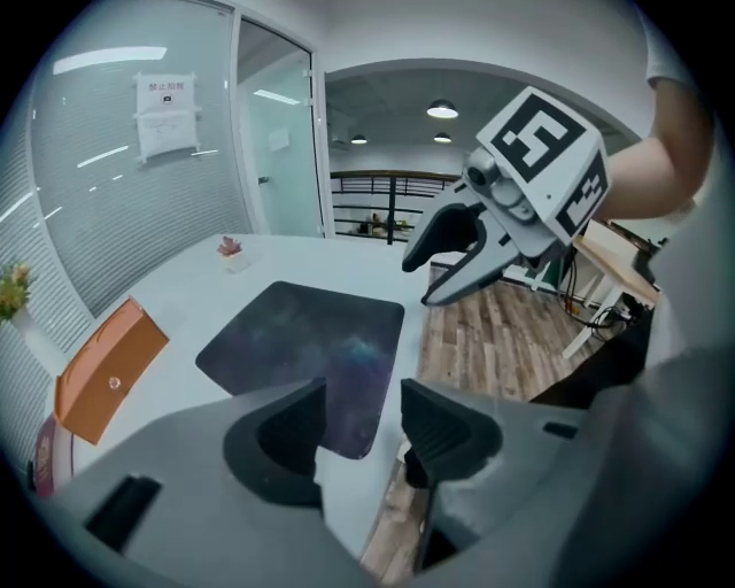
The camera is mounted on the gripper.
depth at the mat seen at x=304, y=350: 200 mm
